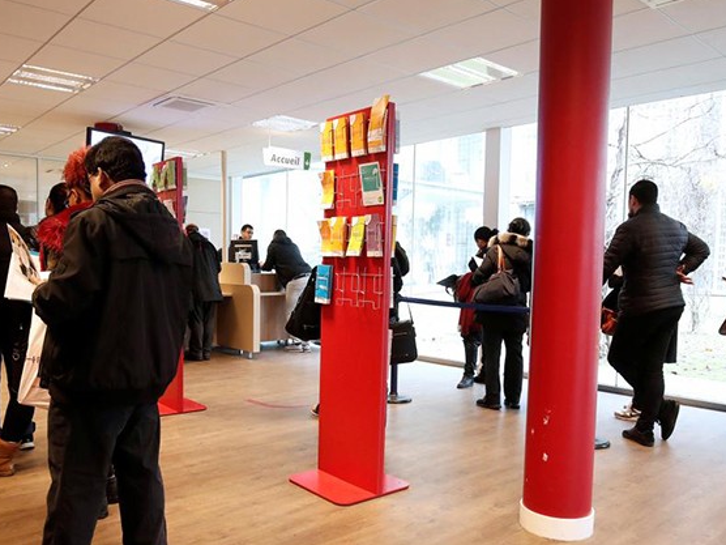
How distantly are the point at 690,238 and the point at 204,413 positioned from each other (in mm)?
3654

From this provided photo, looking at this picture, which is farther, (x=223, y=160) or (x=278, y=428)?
(x=223, y=160)

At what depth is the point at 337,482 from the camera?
331cm

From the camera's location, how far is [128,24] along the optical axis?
4.35 meters

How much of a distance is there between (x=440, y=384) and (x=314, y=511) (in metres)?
3.19

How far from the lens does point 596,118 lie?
109 inches

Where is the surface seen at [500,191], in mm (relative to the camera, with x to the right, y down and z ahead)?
(1532, -901, 7317)

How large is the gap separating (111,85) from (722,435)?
5.72 metres

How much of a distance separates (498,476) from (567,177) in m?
1.72

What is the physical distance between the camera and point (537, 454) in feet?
9.47

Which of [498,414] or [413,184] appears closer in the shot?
[498,414]

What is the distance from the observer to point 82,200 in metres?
2.63

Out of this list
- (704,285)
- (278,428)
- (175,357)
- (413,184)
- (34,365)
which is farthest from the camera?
(413,184)

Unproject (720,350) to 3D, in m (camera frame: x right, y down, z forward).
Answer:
(3.22, 0.71, 5.97)

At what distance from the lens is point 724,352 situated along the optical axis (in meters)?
5.94

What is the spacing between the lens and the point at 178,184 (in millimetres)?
4392

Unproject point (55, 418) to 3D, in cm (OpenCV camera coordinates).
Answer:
(-96, 46, 198)

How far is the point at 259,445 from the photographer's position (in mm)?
3991

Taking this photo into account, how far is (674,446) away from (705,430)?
58 cm

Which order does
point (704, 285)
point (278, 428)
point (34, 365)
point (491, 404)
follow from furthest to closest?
point (704, 285)
point (491, 404)
point (278, 428)
point (34, 365)

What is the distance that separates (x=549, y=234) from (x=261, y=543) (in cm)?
178

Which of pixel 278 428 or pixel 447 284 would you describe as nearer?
pixel 278 428

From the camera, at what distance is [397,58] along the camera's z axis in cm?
507
